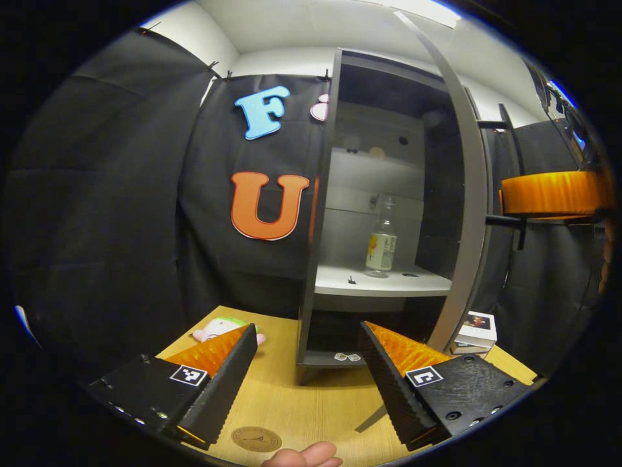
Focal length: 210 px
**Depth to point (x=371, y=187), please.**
Roughly 58.8 centimetres from the viewpoint.

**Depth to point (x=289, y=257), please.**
Maybe 77.1 centimetres.

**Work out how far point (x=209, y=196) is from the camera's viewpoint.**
Approximately 76.7 centimetres.

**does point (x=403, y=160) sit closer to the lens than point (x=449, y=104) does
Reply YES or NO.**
NO

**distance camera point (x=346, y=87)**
45.4 centimetres from the camera.

